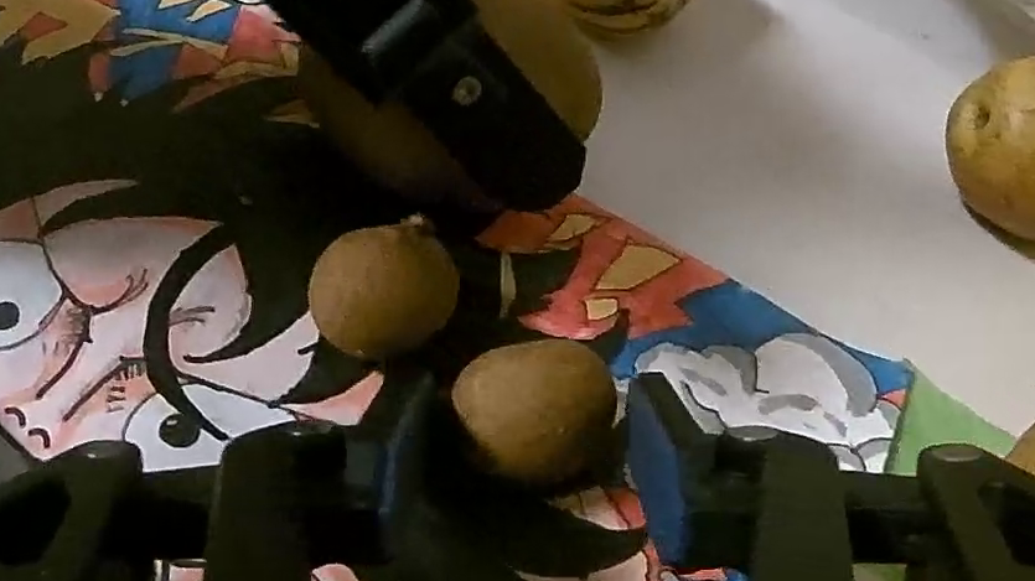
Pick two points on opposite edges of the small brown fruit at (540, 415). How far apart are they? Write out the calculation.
Actual size ≈ 2.5 cm
Edge pixels: (516, 343), (562, 481)
Size in pixels = √((562 - 516)² + (481 - 343)²) = 145 px
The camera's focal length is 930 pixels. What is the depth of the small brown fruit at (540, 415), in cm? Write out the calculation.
Depth = focal length × actual size / size in pixels = 930 × 2.5 / 145 = 16.0 cm
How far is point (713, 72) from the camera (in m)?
0.268
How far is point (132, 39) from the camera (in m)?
0.224
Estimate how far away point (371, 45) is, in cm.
11.7
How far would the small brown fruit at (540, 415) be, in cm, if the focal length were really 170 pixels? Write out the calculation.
Depth = focal length × actual size / size in pixels = 170 × 2.5 / 145 = 2.9 cm
